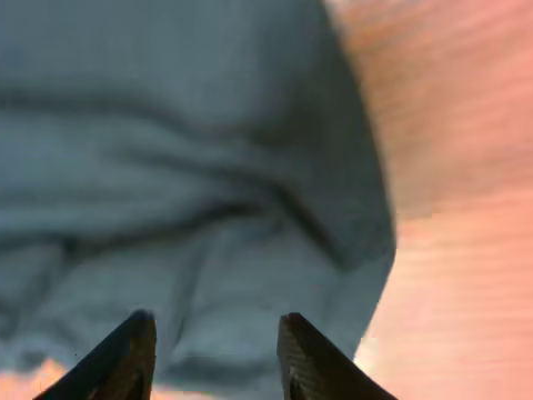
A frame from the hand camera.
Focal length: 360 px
Along the tool axis, the fabric at pixel (120, 167) sits beyond the tool tip by 108 mm.
The side offset from the fingertips to the fabric at pixel (120, 167) works out to 51 mm to the left.
